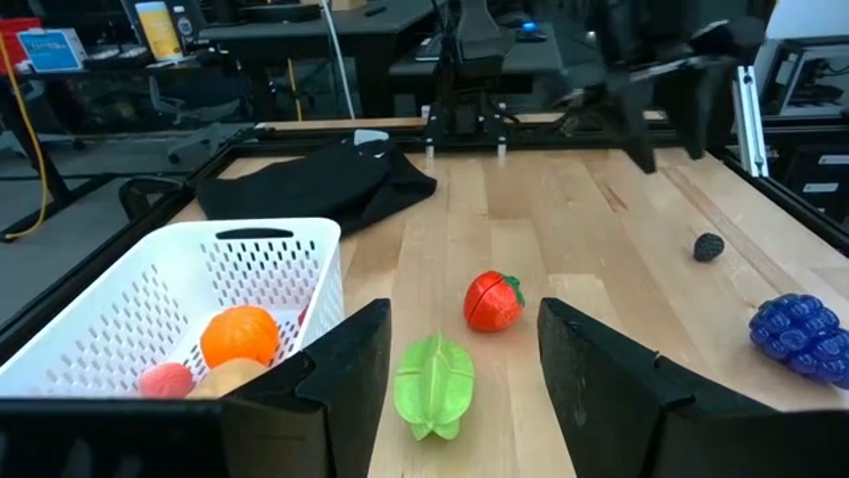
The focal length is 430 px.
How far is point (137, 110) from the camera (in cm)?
319.4
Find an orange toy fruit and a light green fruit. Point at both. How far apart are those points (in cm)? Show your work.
Orange toy fruit: at (240, 336), depth ≈ 29.3 cm
Light green fruit: at (434, 376), depth ≈ 25.5 cm
Offset in the image plane ≈ 13.3 cm
Depth offset = 29.3 − 25.5 = 3.8 cm
Distance = √(offset in the image plane² + depth offset²) = √(13.3² + 3.8²) = 13.8 cm
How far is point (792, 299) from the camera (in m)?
0.29
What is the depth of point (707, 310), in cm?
34.9
